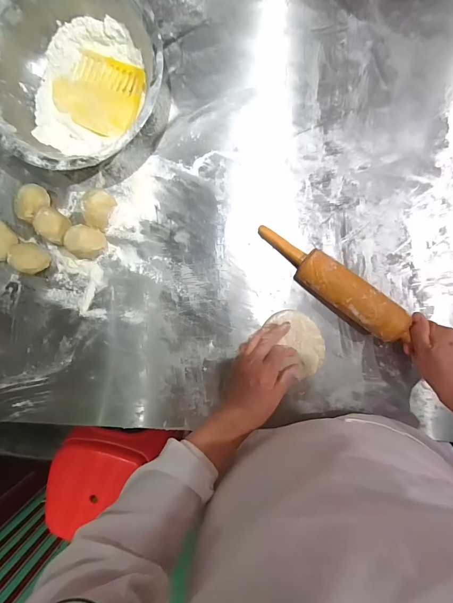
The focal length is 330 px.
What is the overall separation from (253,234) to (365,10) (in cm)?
38.0

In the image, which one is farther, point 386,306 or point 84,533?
point 386,306

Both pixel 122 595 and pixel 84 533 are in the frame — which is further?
pixel 84 533

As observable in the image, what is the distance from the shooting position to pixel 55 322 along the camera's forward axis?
573 mm

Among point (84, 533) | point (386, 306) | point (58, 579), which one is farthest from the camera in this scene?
point (386, 306)

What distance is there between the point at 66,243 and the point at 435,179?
586mm

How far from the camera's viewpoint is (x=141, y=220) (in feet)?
1.801

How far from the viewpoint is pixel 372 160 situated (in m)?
0.516

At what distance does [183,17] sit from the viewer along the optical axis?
529 millimetres

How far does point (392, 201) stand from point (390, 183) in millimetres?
29

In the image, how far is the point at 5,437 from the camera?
148.1 cm

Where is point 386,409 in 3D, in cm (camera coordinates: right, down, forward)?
(26.3, 17.8, 53.9)

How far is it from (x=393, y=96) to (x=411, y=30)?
0.100m

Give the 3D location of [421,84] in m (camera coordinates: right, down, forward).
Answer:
(0.298, -0.333, 0.502)

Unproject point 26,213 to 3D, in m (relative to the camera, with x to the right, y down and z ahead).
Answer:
(-0.319, -0.141, 0.525)

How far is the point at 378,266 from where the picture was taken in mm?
524

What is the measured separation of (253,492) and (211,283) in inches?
12.43

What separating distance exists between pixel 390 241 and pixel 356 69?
274mm

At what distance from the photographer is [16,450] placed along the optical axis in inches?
58.98

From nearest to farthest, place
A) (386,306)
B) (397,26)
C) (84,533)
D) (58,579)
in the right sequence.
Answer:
(58,579) < (84,533) < (386,306) < (397,26)

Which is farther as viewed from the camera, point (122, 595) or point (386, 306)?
point (386, 306)

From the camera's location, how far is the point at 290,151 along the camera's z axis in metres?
0.532

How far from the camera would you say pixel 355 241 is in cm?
52.4
